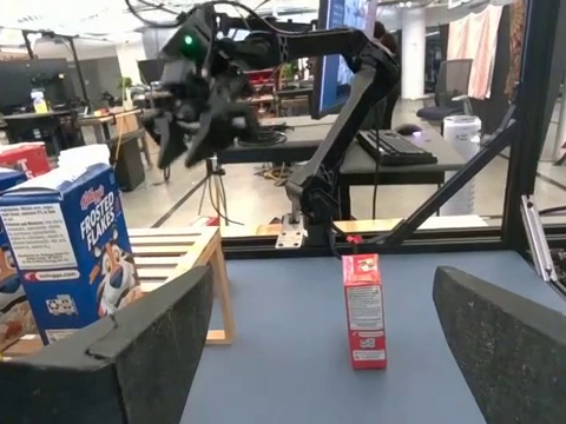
From the camera, how far is the blue cereal box at pixel (59, 211), in inches? Leave out the unit. 8.6
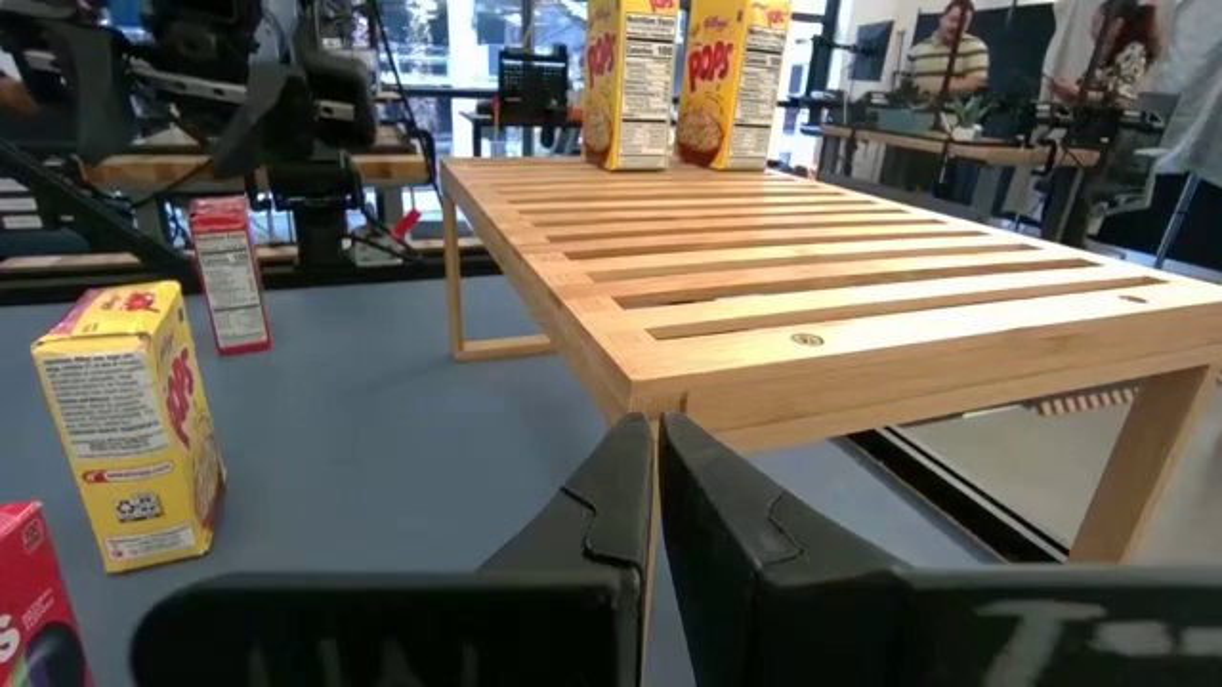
From the camera, how far is the small red cardboard cereal box at pixel (226, 264), in inches? Leave out the unit. 20.1
